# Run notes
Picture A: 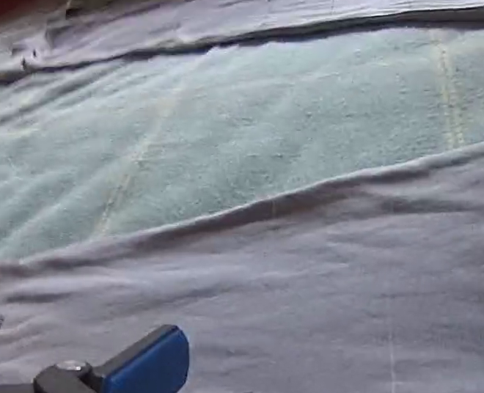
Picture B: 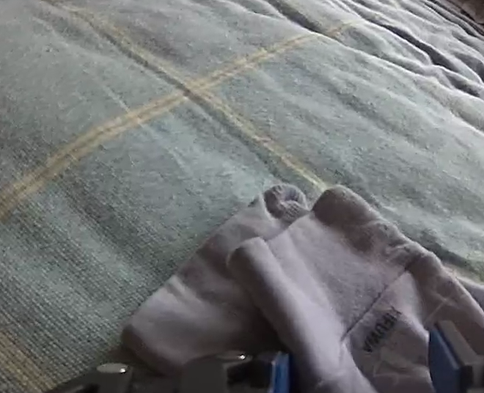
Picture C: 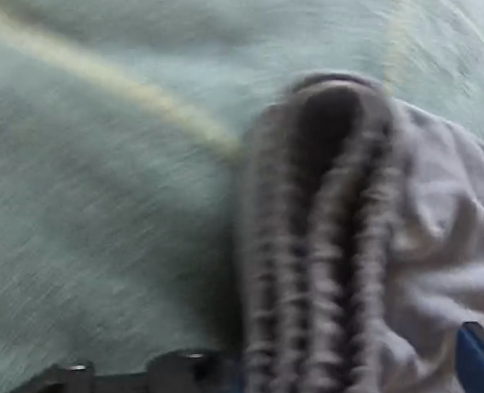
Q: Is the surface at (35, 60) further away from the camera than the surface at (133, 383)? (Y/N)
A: Y.
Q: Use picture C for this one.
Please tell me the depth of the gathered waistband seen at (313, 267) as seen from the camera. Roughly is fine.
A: 5 in.
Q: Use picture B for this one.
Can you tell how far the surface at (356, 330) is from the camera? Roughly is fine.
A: 6 in.
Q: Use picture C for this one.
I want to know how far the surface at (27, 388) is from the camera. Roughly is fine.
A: 4 in.
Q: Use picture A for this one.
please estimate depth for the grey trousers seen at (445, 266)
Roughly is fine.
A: 6 in.
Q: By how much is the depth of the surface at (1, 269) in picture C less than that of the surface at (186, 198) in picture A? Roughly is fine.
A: 5 in.
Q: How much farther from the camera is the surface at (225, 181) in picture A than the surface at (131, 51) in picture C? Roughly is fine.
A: 4 in.
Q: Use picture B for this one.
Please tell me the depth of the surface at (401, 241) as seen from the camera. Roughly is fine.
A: 7 in.
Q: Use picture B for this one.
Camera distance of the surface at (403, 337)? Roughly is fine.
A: 6 in.
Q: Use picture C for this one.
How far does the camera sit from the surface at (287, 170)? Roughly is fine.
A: 5 in.
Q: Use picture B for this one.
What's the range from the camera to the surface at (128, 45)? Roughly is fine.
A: 10 in.
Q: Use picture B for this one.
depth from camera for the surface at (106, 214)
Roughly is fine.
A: 7 in.
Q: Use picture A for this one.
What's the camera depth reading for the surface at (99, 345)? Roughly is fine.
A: 7 in.
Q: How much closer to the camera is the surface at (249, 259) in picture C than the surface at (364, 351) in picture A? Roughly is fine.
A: 1 in.
